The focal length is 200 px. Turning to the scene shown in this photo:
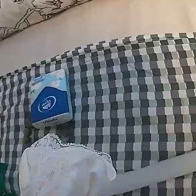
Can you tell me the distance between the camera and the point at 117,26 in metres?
0.29

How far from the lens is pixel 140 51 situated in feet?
0.84

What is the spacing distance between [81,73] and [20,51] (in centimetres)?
14.8

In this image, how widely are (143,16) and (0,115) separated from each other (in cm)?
27.2

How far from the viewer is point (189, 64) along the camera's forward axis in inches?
9.09

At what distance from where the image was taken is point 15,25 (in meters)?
0.35

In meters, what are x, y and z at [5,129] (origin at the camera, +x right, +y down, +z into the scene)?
(-0.142, 0.044, 0.287)

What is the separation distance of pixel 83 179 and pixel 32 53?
0.29 metres

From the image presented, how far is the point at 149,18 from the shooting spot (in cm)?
28.0

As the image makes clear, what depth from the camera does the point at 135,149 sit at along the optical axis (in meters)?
0.21

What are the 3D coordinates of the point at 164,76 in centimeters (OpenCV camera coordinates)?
(7.9, -2.8, 23.5)

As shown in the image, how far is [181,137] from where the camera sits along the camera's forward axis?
0.20 metres

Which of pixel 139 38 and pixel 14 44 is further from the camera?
pixel 14 44

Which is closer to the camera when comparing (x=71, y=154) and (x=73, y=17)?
(x=71, y=154)

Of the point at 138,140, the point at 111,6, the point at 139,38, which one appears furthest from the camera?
the point at 111,6

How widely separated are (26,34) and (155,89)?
262 millimetres

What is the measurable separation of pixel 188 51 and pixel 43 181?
0.751 feet

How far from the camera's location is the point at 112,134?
0.23 metres

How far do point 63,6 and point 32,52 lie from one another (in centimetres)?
9.7

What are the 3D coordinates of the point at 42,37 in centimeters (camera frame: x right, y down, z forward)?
(-9.4, -11.1, 33.9)

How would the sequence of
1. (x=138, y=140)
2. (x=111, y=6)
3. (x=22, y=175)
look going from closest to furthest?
(x=22, y=175), (x=138, y=140), (x=111, y=6)

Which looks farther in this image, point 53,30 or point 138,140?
point 53,30

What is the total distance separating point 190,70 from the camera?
22.8 centimetres
